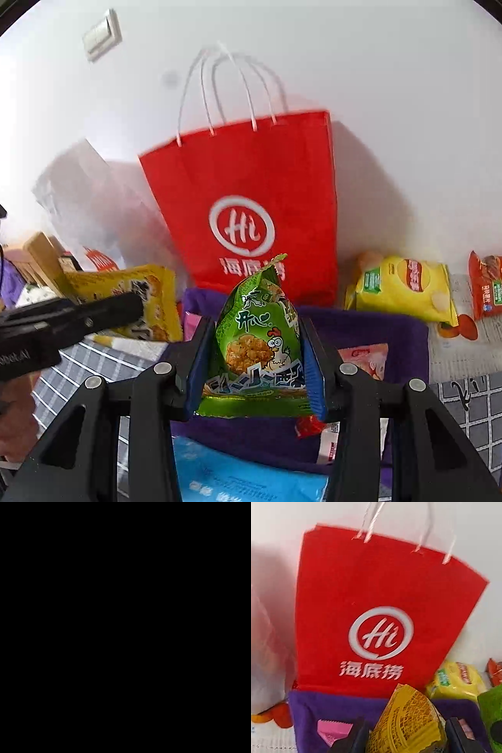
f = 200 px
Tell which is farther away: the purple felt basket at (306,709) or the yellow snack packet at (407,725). Probably the purple felt basket.
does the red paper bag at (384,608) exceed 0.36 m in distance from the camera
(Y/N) N
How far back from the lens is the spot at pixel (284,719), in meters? I'd estimate 0.277 m.
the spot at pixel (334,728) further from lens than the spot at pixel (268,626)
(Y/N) N
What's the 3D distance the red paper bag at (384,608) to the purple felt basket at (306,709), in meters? roughly 0.182 m
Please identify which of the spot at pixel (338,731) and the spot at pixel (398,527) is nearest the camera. The spot at pixel (338,731).
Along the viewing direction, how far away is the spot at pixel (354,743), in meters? 0.082 m or so.
